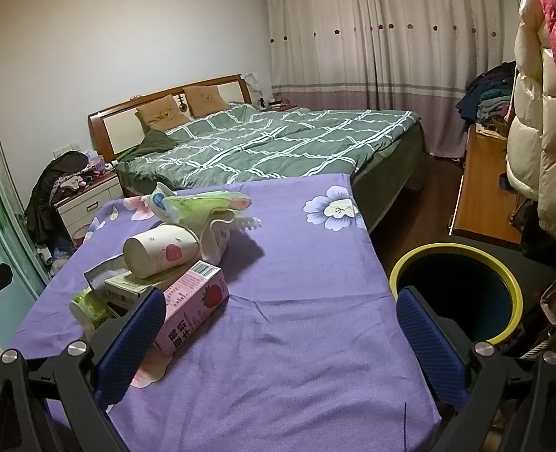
### What's the z-distance of the spot at (131, 269) from the camera, in feet? No need to be exact. Use a full sentence.
The camera is separated from the spot at (131, 269) by 1 ft.

### Can you tell how far the spot at (222, 182) is from the camera, in feet? No need to be exact. Use a full sentence.
Along the camera's viewing axis, the spot at (222, 182) is 4 ft out.

### Depth reading at the spot at (417, 191), in feet? No need to be exact. Use a full sentence.
The spot at (417, 191) lies at roughly 7 ft from the camera.

### Depth ordering question: the spot at (319, 112) in front of the spot at (99, 165) relative to the camera?
No

